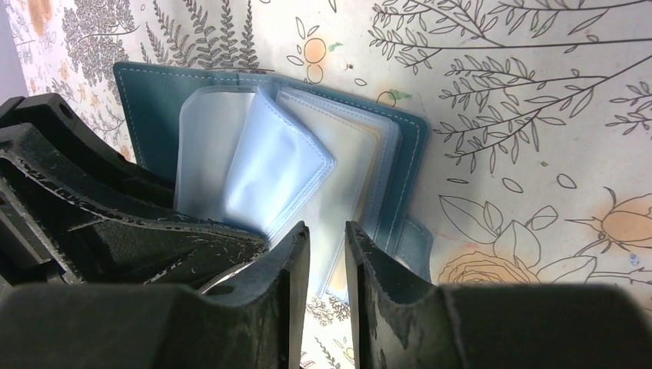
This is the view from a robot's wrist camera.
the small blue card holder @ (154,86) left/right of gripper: left
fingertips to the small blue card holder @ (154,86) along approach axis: 0.06 metres
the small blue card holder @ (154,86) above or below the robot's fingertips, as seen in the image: above
